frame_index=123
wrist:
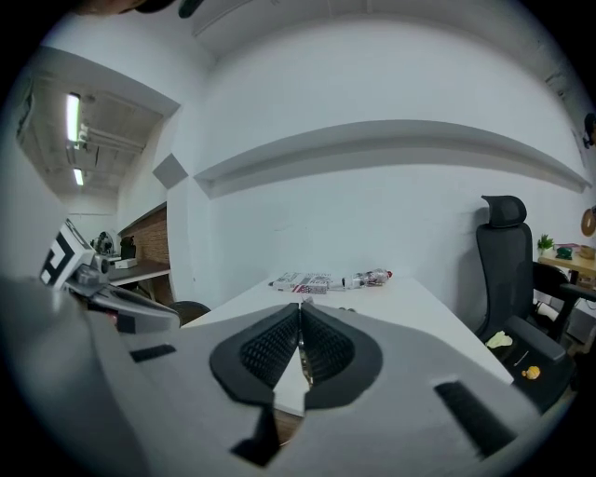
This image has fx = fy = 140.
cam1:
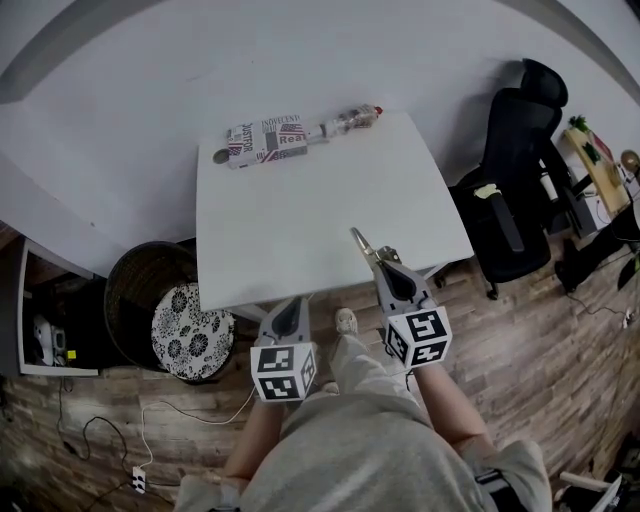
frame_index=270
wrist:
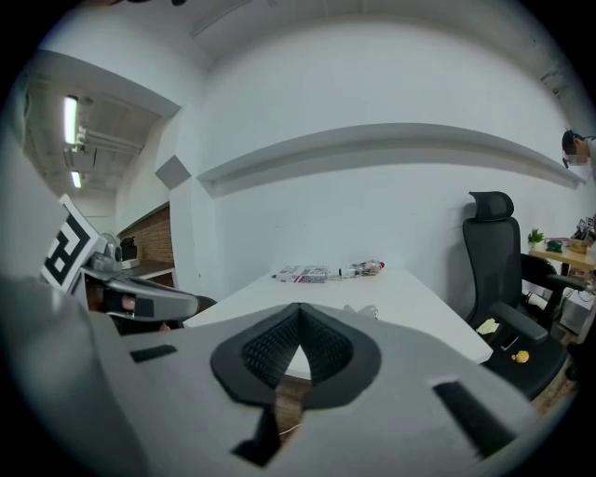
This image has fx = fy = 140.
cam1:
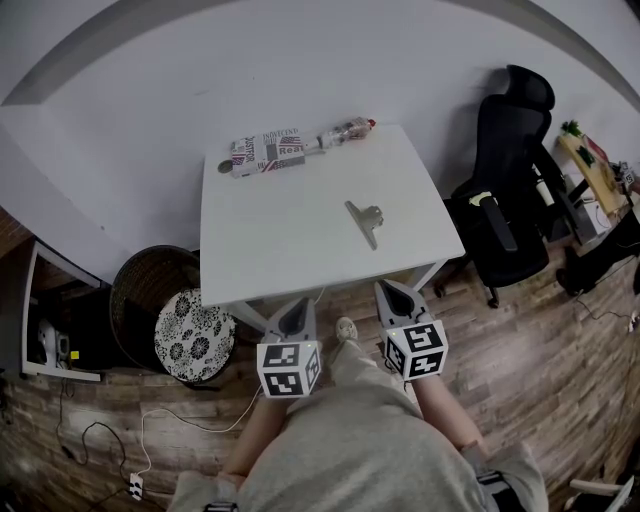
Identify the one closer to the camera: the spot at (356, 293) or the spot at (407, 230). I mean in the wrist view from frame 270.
The spot at (356, 293).

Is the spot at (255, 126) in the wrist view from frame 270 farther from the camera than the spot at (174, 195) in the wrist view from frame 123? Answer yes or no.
No.

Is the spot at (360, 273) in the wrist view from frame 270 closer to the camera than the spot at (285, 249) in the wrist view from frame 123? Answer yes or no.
Yes.

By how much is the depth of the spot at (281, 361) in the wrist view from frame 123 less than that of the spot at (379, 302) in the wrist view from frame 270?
13.2 inches.

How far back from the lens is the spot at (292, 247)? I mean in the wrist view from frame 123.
30.8 inches.

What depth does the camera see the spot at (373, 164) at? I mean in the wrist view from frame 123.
24.2 inches.

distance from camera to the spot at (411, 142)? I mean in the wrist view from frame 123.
21.0 inches.

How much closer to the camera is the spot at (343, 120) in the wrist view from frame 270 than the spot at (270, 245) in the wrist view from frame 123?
11.1 inches.

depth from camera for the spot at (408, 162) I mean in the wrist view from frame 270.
23.7 inches.

